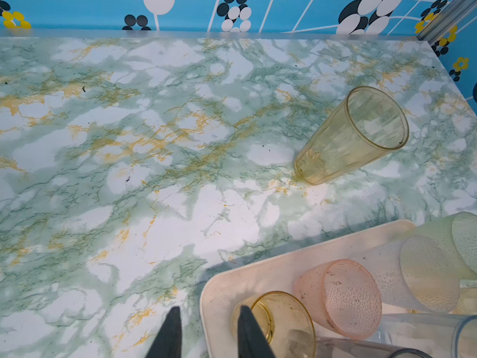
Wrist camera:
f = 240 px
Would a sideways shift to the camera's right take the gripper toward or away from the short amber tumbler at [286, 327]?
toward
Is the gripper's left side, from the camera's view, the side facing the yellow tumbler at [352, 137]?
no
Pushing the yellow tumbler at [352, 137] from its right side in the image, would it travel toward the middle or the edge of the photo?
the middle
Looking through the wrist camera, on which side of the gripper would you find the short amber tumbler at [286, 327]: right or left?
right
